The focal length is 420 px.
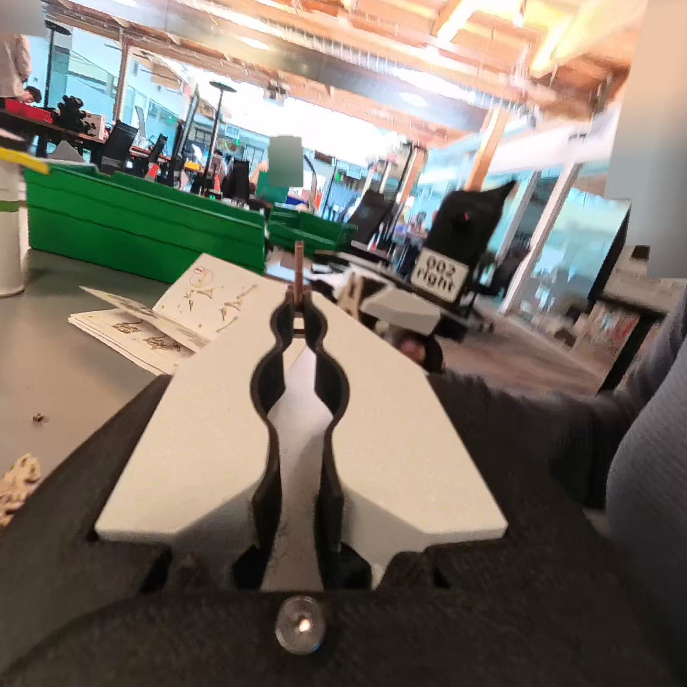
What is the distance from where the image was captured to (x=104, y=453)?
2.86 inches

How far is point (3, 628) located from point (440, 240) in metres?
0.328

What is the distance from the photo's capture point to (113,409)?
25.0 cm

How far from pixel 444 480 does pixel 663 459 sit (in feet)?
0.749

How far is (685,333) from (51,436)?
397 mm

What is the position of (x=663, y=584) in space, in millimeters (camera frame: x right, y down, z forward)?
(155, 118, 227)

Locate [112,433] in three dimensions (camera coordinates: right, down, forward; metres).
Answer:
(-0.045, 0.017, 0.077)

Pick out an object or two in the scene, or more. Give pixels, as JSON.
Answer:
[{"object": "open instruction booklet", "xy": [172, 313]}]

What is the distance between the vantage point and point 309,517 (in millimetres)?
222

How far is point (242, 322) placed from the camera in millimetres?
111

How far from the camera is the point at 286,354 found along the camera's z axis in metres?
0.403

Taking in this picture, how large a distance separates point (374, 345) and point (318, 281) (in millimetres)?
244

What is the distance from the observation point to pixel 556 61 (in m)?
4.887

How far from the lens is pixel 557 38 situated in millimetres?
4960

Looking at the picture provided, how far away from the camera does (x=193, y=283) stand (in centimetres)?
42.6
